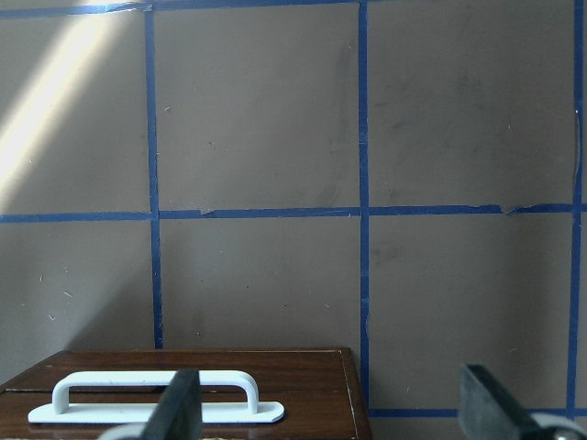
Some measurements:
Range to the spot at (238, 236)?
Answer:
492 millimeters or so.
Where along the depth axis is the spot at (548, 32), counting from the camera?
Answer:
Roughly 460 millimeters.
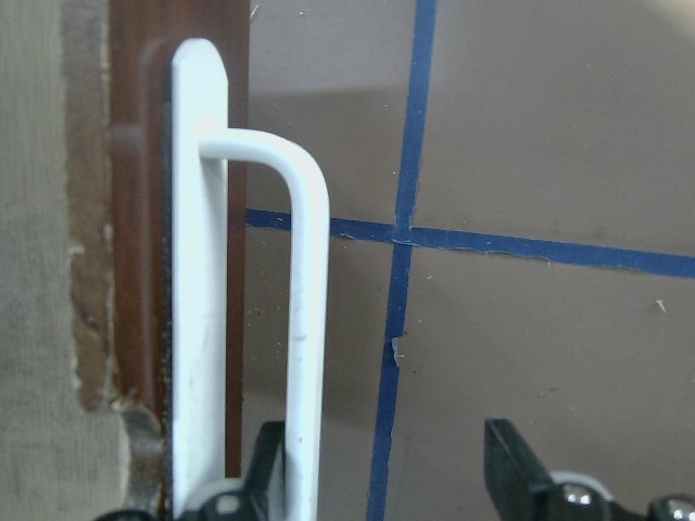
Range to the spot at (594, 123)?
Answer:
229 millimeters or so.
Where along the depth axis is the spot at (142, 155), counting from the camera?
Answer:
Roughly 119 millimeters.
